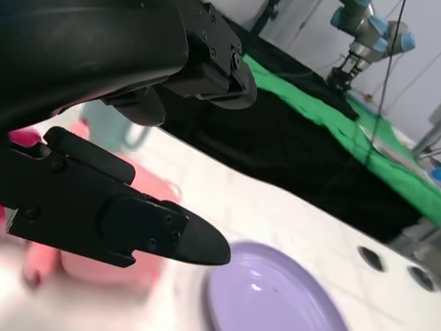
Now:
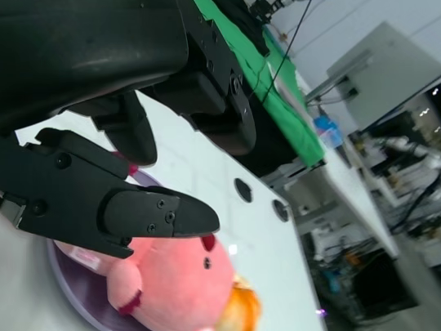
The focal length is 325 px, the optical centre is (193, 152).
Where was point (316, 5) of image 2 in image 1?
[397, 60]
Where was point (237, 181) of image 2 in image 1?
[362, 249]
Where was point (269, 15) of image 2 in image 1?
[348, 82]
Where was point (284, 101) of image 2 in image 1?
[390, 160]
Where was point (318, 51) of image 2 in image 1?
[411, 103]
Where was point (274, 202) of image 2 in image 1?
[412, 269]
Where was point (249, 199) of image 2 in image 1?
[381, 268]
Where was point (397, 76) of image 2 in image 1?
out of view
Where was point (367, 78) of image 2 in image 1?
out of view
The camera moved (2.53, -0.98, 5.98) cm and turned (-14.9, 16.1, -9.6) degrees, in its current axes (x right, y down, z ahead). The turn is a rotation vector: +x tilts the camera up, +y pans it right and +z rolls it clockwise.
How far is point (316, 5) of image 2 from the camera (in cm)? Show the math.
In image 1: (397, 60)
Lens distortion: small
Without the rotation = (397, 60) rotated by (14.9, -16.1, 9.6) degrees = (317, 7)
Parallax in y = 7 − 5 = 2 px, too small to triangulate
Estimated depth ≈ 177.2 cm
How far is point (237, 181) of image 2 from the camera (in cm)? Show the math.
In image 1: (362, 249)
Lens distortion: small
Without the rotation = (362, 249) rotated by (14.9, -16.1, 9.6) degrees = (244, 173)
Parallax in y = 173 − 181 = -8 px, too small to triangulate
Estimated depth ≈ 66.5 cm
